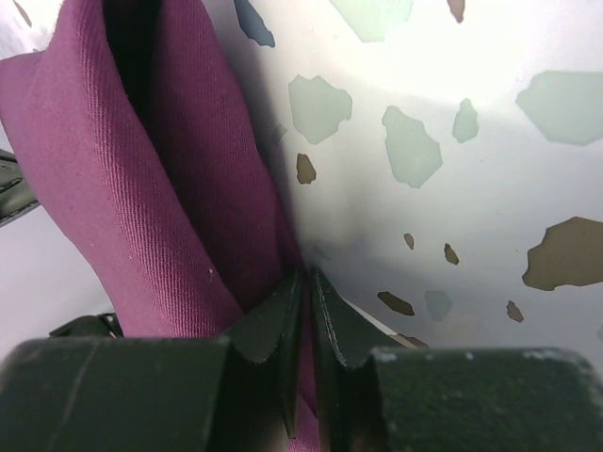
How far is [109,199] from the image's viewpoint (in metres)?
0.089

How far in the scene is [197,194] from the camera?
0.361 feet

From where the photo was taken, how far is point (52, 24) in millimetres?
207

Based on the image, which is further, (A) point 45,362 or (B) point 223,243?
(B) point 223,243

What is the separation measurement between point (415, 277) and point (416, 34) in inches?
2.53

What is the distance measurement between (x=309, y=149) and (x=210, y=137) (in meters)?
0.028

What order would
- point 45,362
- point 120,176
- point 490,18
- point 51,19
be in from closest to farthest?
point 45,362 < point 490,18 < point 120,176 < point 51,19

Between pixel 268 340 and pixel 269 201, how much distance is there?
2.22 inches

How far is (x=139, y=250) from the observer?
3.57 inches

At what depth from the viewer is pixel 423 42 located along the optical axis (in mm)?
67

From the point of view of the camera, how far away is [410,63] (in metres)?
0.071

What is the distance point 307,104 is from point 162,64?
0.131ft

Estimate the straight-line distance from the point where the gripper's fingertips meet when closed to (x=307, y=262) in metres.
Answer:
0.006

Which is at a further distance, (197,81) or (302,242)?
(302,242)

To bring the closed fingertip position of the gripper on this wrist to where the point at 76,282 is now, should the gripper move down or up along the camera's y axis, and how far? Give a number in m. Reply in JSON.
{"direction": "down", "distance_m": 0.093}

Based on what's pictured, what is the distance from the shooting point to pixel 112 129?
0.278 feet

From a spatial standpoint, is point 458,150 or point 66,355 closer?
point 66,355

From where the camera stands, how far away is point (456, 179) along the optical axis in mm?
78

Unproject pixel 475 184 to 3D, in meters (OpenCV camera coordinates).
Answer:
(0.034, -0.010, 0.076)

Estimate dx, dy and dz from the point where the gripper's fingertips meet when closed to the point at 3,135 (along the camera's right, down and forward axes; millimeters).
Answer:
(-472, -168, 417)

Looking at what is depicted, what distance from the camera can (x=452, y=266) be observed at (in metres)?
0.094

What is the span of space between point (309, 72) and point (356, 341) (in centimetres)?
6.4

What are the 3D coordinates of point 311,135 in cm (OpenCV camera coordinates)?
(0.1, -2.7, 10.4)

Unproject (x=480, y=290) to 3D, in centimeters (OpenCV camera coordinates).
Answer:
(4.3, 1.5, 9.2)

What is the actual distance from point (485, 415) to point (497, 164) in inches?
2.10

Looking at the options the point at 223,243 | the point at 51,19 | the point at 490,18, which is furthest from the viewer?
the point at 51,19

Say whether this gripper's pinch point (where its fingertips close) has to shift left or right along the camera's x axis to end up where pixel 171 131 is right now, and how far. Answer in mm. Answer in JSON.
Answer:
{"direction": "left", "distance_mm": 37}
